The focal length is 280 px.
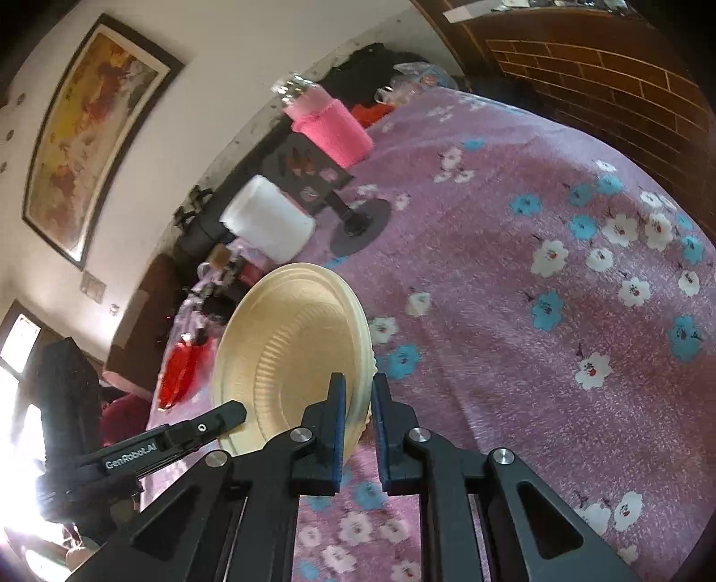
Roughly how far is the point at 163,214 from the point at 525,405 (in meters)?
2.059

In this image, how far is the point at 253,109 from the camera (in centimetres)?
116.0

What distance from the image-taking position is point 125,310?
1224mm

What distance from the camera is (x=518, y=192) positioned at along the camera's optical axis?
0.171 meters

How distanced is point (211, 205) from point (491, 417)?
1671 millimetres

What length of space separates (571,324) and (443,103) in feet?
1.297

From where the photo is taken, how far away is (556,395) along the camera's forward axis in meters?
0.107

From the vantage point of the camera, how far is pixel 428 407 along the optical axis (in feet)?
0.498

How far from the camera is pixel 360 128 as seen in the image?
0.371m

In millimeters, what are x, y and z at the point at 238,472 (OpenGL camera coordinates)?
(-32, -46, -62)

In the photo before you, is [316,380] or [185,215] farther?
[185,215]

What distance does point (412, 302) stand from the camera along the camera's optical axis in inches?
7.83

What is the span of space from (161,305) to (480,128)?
1.809 meters

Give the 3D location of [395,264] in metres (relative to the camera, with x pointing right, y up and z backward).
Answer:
(0.036, 0.038, -0.229)

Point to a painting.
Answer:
(90,130)

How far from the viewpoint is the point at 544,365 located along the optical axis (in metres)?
0.119

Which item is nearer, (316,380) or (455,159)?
(316,380)

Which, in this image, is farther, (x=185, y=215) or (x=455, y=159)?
(x=185, y=215)
